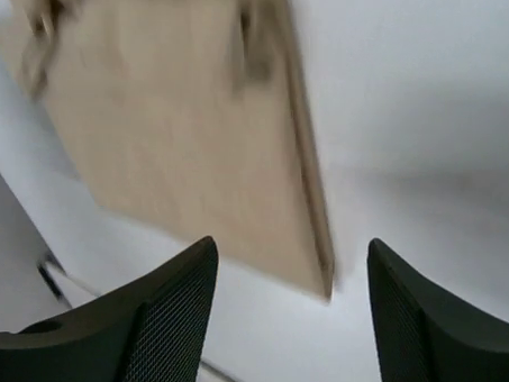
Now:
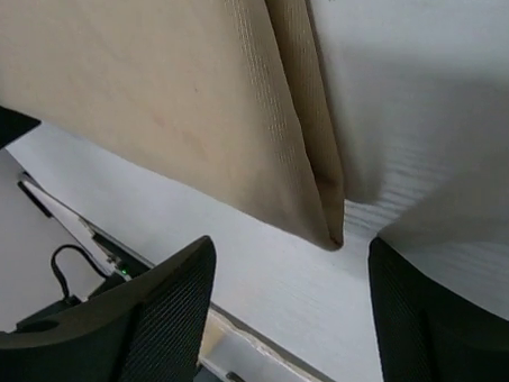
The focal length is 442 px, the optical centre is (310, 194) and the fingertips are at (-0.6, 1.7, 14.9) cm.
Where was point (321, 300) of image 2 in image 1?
[316, 347]
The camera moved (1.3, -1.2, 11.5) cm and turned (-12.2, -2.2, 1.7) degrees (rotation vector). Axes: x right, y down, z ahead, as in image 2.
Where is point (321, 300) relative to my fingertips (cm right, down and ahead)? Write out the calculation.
In image 1: (316, 347)
Lens distortion: small
With the camera's turn undone = (316, 347) rotated by (12.2, 2.2, -1.7) degrees = (335, 247)
Disparity in y = 247 - 300 = -53 px
Pixels from centre = 247 - 194 = 53 px
Depth = (focal length * move down - pixels from centre * move ahead) / disparity = (442 * (-1.2) - 53 * 11.5) / (-53) = (-530.4 - 609.5) / (-53) = -1139.9 / (-53) = 21.5 cm
Right of the camera = (x - centre x) * depth / focal length = (321 - 310) * 21.5 / 442 = 0.5 cm
Down from the camera = (y - centre y) * depth / focal length = (300 - 194) * 21.5 / 442 = 5.2 cm
Offset = (right, down, depth) - fingertips = (0.5, 5.2, 21.5) - (-0.6, 1.7, 14.9) = (1.1, 3.5, 6.6) cm
Between the fingers? no
